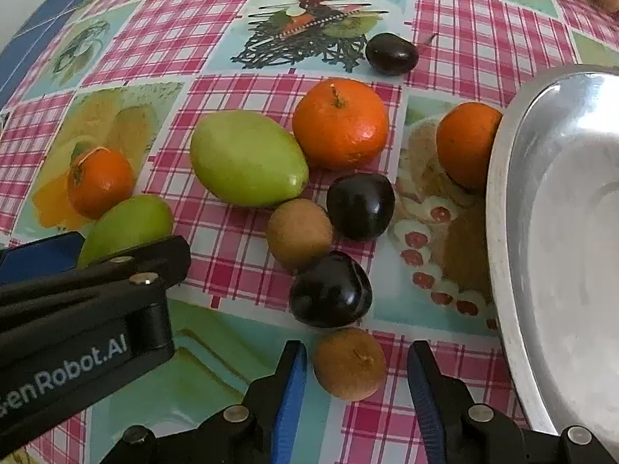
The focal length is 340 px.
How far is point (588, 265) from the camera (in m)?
0.14
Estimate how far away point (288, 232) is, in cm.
12.1
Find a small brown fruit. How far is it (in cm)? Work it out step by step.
Pixel: (349, 363)
Endpoints: (317, 378), (383, 352)
Apparent span = √((383 − 317)² + (378 − 352)²) = 71 px
True span ≈ 2.4 cm
Depth = focal length × true span / apparent span = 340 × 2.4 / 71 = 11.5 cm
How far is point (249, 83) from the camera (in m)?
0.17
